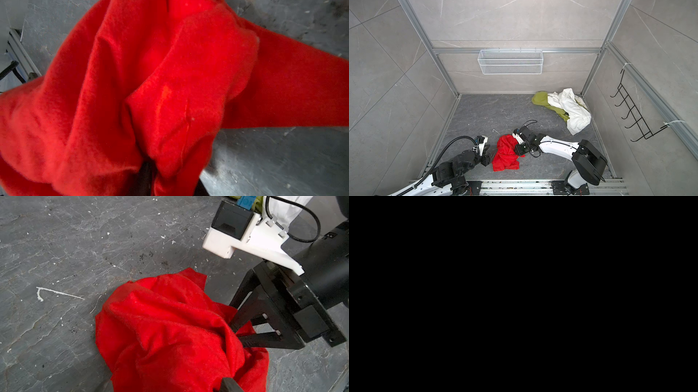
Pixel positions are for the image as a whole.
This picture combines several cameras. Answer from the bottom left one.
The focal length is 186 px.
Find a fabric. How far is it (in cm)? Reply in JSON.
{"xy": [169, 344], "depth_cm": 17.6}
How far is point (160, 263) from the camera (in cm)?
35.6
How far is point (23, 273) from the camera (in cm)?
28.0
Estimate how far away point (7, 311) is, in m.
0.25
